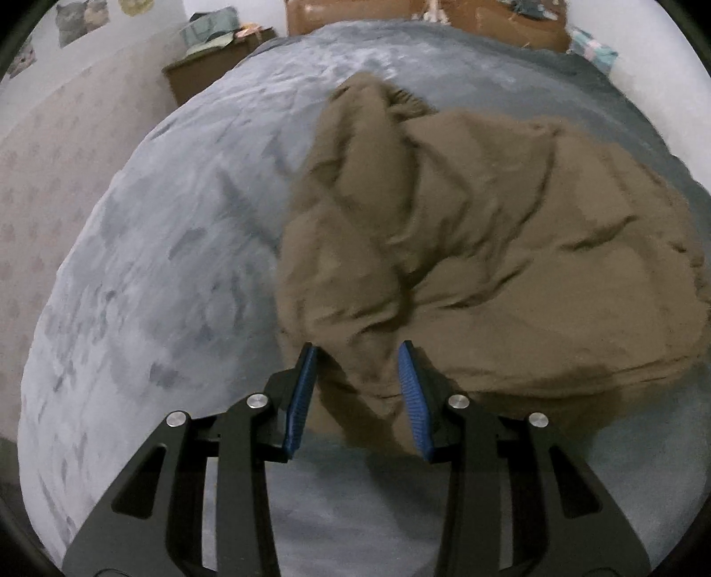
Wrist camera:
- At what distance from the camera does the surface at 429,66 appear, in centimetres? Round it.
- 49 centimetres.
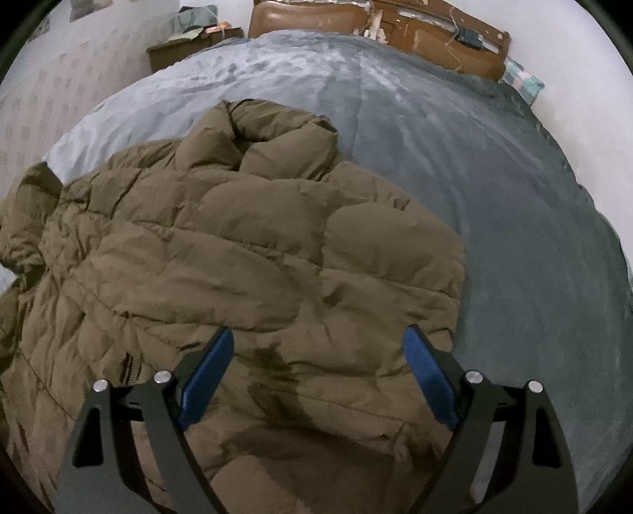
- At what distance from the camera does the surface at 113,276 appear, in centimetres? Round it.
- 14 centimetres.
